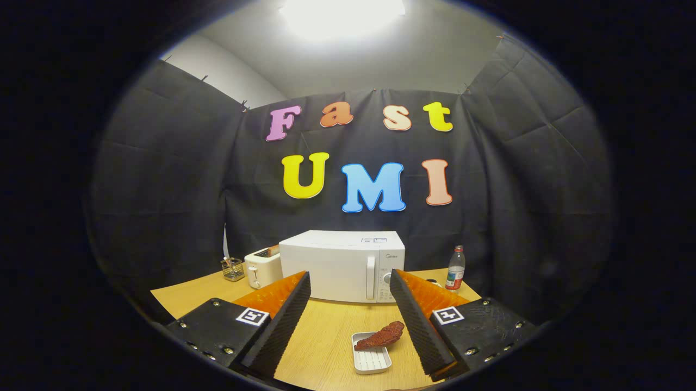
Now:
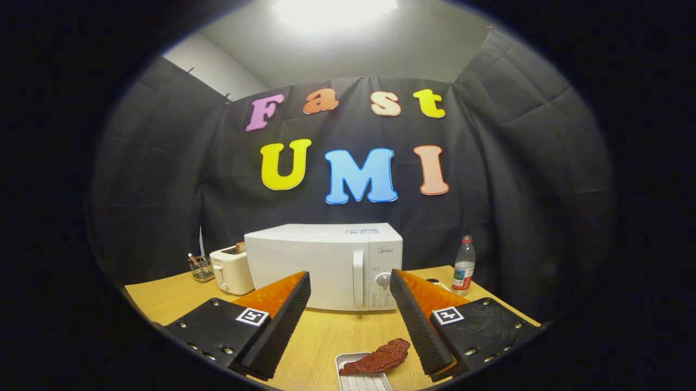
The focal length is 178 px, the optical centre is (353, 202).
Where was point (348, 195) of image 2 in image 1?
[362, 204]
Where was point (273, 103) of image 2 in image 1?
[291, 114]
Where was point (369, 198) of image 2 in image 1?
[380, 208]
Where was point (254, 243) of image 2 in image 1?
[286, 249]
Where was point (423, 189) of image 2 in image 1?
[428, 200]
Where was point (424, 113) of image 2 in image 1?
[433, 126]
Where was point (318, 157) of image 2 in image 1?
[336, 169]
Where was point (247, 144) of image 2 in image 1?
[268, 154]
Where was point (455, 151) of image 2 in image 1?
[460, 164]
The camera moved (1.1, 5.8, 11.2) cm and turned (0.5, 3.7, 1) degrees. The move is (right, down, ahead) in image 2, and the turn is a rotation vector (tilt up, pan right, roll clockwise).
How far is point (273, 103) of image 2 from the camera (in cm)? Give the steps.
In image 1: (291, 114)
Lens distortion: too large to triangulate
Depth by eye ~ 90.3 cm
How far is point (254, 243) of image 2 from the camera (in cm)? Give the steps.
In image 1: (286, 249)
Lens distortion: too large to triangulate
Depth by eye ~ 36.9 cm
